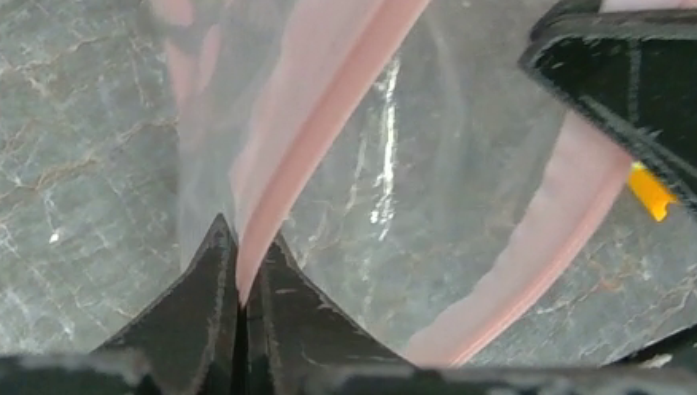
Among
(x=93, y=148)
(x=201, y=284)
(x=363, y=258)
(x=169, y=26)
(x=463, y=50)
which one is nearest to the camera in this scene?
(x=201, y=284)

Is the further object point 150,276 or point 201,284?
point 150,276

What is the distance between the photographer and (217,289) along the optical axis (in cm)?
10.2

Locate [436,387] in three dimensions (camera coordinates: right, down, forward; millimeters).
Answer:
(4, 9, 35)

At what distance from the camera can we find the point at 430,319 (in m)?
0.384

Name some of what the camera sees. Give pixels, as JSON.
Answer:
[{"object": "pink zipper strip", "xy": [373, 32]}]

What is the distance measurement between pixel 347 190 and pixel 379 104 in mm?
53

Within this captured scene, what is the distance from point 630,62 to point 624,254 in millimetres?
332

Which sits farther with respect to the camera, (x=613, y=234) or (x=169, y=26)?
(x=613, y=234)

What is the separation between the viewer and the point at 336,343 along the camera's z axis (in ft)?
0.277

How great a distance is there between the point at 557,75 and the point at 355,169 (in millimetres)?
245

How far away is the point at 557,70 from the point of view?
0.444 ft

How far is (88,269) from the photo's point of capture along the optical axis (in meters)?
0.320

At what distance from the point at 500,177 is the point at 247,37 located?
16.7 centimetres

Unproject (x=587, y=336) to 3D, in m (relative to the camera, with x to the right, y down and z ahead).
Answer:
(0.134, 0.078, 0.420)

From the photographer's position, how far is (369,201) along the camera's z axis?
0.379m

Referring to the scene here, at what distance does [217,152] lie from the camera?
1.139 ft

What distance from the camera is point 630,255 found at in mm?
438
